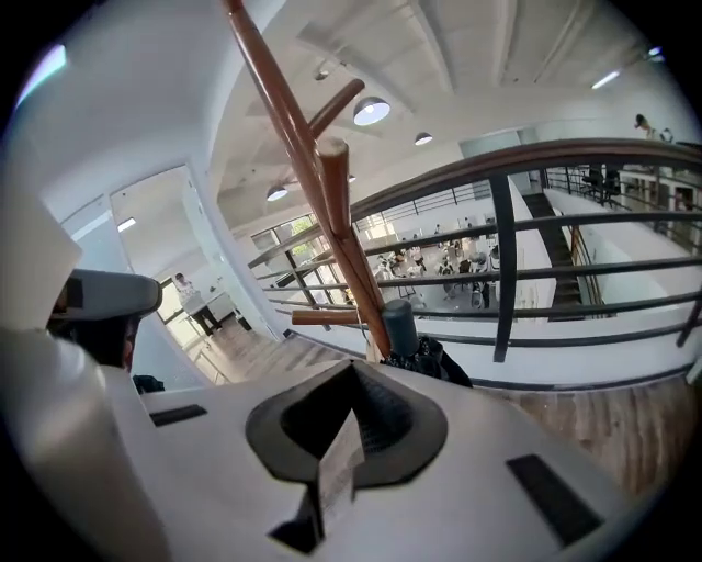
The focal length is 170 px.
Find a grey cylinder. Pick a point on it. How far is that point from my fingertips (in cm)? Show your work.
Where the fingertips would meet: pixel (344, 358), depth ≈ 10.7 cm
Grey cylinder: pixel (398, 318), depth ≈ 17.1 cm
Ahead = object depth - fingertip depth = 17.1 - 10.7 = 6.4 cm
Right of the fingertips ≈ 5.4 cm
Down from the fingertips ≈ -1.1 cm
Straight-line distance = √(ahead² + right² + down²) = √(6.4² + 5.4² + (-1.1)²) = 8.4 cm
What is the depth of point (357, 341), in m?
1.280
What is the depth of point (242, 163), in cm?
292.7
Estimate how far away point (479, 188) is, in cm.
420.2
